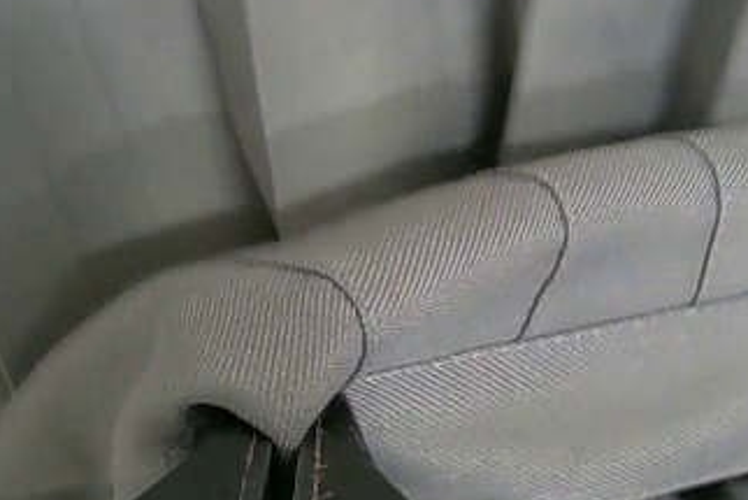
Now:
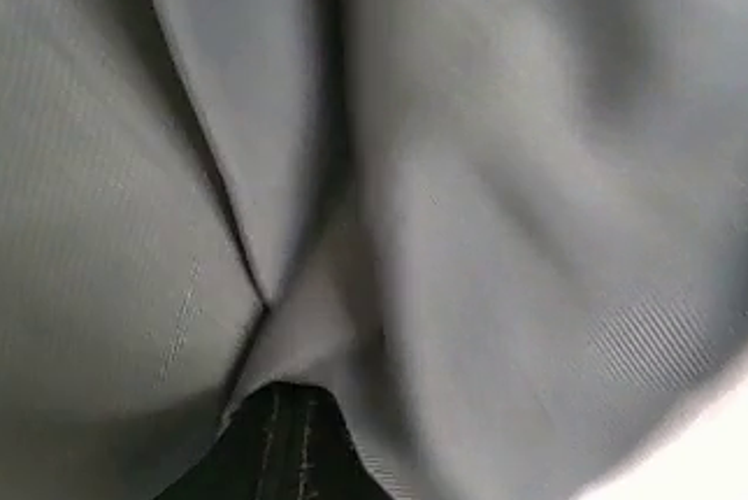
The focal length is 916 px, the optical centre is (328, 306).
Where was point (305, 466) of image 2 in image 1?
on the gripper
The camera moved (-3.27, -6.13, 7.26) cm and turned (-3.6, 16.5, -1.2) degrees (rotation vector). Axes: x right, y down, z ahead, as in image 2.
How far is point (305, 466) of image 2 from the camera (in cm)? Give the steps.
Match in image 1: it moves with the camera, so can't triangulate
Depth by eye: about 10.8 cm
